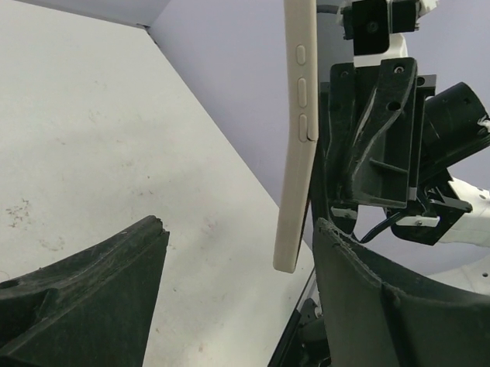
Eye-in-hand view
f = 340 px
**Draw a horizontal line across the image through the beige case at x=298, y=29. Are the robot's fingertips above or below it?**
below

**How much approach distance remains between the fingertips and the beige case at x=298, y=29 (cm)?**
4

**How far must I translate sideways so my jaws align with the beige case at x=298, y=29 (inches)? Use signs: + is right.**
+1

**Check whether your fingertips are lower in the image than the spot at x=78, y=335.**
no

